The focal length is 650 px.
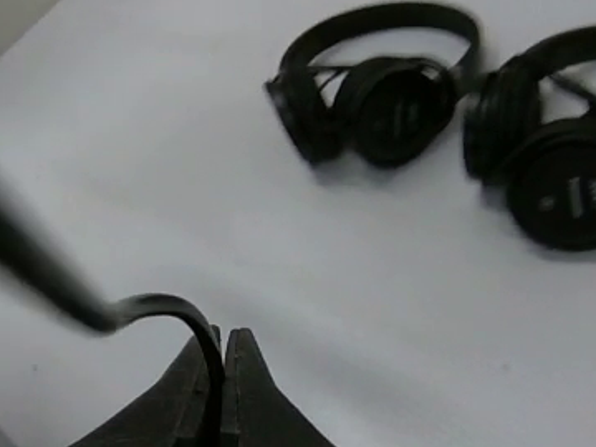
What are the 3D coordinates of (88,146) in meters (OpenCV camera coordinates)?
(-0.180, -0.066, 0.550)

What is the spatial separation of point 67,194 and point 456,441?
0.36m

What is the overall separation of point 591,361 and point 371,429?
4.35 inches

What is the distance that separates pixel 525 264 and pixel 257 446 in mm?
308

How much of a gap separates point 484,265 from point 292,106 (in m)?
0.15

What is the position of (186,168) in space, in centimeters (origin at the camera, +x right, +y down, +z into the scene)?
(-8.5, -4.2, 49.3)

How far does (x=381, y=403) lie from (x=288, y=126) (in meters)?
0.19

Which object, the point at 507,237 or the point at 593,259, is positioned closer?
the point at 593,259

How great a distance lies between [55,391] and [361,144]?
254 mm

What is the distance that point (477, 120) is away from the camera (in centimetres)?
36.4

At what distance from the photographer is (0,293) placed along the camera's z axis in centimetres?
47.5

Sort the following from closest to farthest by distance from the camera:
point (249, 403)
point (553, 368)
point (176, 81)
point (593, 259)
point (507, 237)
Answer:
point (249, 403)
point (553, 368)
point (593, 259)
point (507, 237)
point (176, 81)

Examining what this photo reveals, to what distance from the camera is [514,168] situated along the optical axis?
345 mm

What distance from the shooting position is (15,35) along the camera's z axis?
2.391ft

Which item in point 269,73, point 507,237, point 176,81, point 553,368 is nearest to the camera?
point 553,368

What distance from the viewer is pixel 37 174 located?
550 millimetres

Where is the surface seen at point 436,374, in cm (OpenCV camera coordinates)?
(7.1, 7.8, 33.6)

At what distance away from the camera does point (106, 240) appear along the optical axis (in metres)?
0.47

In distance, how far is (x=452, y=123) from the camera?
0.44 meters

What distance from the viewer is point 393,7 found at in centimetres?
52.2

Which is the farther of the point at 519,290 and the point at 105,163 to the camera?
the point at 105,163

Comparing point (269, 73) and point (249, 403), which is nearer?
point (249, 403)

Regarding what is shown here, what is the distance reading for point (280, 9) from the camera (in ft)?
1.90
